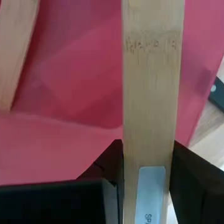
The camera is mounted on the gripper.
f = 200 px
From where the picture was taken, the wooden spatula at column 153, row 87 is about 7.7 cm away.
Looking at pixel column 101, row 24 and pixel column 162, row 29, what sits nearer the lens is pixel column 162, row 29.
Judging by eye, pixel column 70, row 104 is 15.2 cm from the camera.
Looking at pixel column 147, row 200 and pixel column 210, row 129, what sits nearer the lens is pixel column 147, row 200.
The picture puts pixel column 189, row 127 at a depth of 17.7 cm.
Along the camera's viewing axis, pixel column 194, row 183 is 6.9 cm out.
